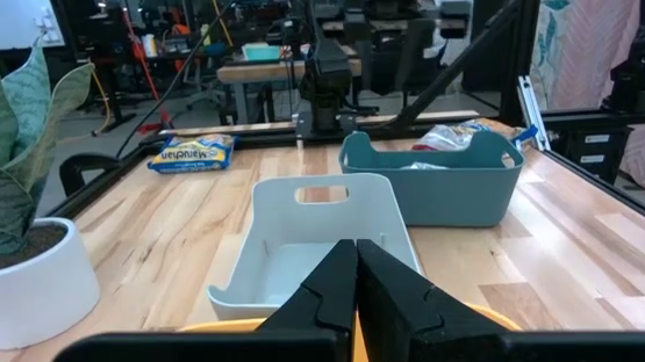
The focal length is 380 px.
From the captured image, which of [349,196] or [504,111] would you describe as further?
[504,111]

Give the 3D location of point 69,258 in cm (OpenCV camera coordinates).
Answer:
(-22.0, 6.7, 32.0)

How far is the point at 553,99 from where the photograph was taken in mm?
3436

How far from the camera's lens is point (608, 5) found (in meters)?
2.79

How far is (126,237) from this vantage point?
46.6cm

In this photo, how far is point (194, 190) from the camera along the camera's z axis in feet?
1.93

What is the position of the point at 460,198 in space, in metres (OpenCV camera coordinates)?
(0.150, 0.020, 0.409)

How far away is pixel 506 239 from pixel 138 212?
47.8cm

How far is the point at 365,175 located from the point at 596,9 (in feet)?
11.44

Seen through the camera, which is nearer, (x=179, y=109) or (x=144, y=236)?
(x=144, y=236)

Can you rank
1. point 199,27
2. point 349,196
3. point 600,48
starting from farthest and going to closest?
point 199,27 → point 600,48 → point 349,196

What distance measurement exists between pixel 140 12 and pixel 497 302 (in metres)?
4.89

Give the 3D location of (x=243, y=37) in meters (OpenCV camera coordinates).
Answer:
(-0.898, -1.625, 4.287)

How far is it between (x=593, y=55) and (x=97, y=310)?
11.974 feet

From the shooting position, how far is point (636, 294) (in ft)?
1.07

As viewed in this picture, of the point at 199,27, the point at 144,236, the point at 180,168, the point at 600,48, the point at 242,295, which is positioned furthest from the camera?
the point at 199,27

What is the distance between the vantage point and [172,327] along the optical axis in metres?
0.32

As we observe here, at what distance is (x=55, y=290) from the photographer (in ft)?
1.01

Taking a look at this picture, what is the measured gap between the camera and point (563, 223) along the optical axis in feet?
1.44

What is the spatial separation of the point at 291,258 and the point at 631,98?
30.15 inches

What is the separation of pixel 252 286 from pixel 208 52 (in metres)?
4.32

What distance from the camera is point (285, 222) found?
0.41m

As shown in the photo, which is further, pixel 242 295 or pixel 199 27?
pixel 199 27
